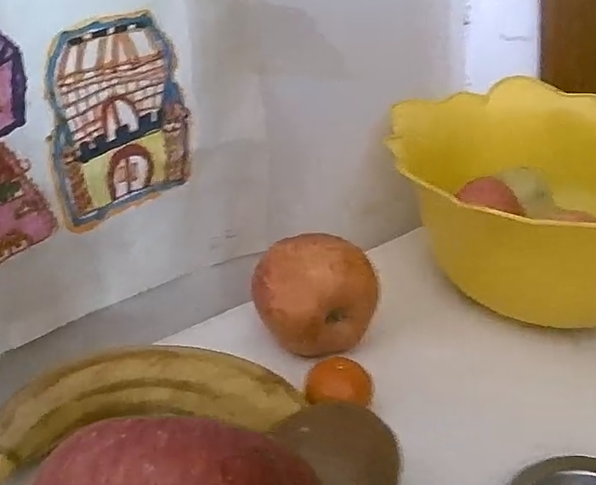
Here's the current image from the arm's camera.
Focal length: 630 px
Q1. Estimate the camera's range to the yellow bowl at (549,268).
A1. 31.9 cm

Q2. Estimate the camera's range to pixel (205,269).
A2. 37.3 cm

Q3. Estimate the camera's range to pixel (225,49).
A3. 34.5 cm

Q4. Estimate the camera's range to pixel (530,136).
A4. 45.1 cm

